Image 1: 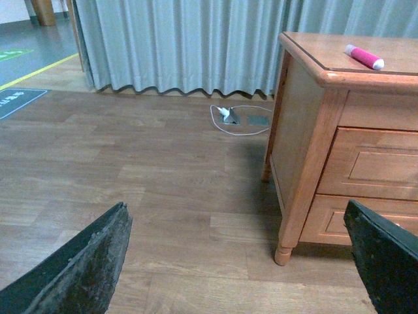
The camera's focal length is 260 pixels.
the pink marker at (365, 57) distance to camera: 420 millimetres.
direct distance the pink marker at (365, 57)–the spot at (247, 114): 1169 millimetres.
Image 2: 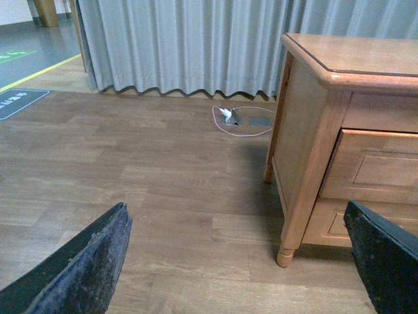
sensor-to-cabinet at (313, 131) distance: 470 millimetres.
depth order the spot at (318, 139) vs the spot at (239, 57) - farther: The spot at (239, 57).
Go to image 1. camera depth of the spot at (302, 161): 507 millimetres.
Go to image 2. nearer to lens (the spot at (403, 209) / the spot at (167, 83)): The spot at (403, 209).
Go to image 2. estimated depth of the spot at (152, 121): 1467 millimetres.
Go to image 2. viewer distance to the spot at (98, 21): 1550 millimetres.
